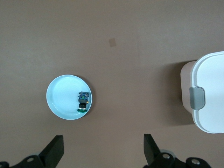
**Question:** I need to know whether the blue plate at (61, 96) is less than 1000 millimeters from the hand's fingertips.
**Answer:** yep

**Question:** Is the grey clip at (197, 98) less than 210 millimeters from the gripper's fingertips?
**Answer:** nope

